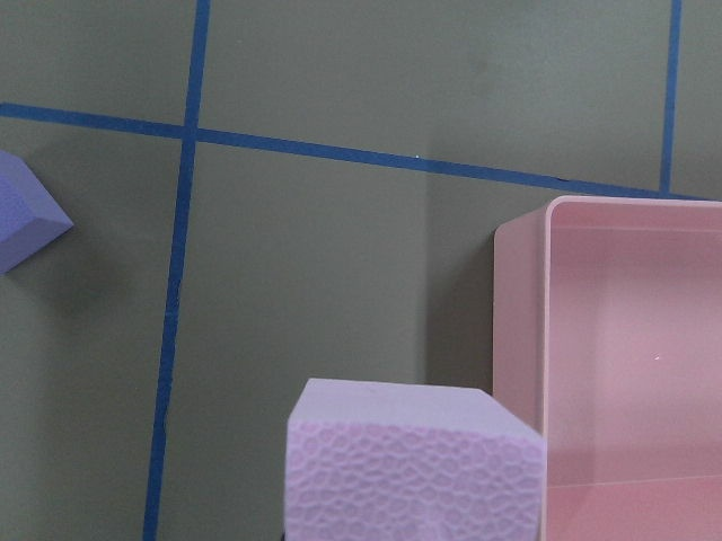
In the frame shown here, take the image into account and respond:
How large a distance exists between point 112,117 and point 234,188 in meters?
0.101

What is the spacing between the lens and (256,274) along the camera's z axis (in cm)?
42.2

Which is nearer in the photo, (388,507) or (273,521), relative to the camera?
(388,507)

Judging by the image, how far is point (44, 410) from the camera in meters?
0.395

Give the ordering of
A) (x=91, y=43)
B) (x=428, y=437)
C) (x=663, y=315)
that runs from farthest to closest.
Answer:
1. (x=663, y=315)
2. (x=91, y=43)
3. (x=428, y=437)

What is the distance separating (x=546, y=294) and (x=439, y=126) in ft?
0.567

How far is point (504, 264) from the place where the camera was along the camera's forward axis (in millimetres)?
431

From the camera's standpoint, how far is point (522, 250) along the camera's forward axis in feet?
1.293

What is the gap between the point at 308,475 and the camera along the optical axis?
4.52 inches

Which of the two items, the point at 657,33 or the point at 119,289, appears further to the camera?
the point at 657,33

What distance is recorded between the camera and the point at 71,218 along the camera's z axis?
40.0 cm

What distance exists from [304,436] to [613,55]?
47.0 cm

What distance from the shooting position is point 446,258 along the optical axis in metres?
0.448

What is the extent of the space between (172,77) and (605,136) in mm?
354

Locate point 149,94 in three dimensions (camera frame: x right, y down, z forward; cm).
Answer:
(-19.2, -13.2, 40.9)

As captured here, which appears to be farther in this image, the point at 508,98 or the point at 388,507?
the point at 508,98

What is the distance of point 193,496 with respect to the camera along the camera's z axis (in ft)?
1.354

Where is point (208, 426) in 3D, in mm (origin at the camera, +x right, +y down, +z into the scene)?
(-150, 117, 415)

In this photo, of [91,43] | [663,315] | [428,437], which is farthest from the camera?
[663,315]

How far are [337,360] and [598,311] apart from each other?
0.224 m

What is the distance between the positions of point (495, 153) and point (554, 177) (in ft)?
0.181

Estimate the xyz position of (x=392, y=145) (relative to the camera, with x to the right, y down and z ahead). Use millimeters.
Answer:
(-12, -100, 441)

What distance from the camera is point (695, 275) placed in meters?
0.488
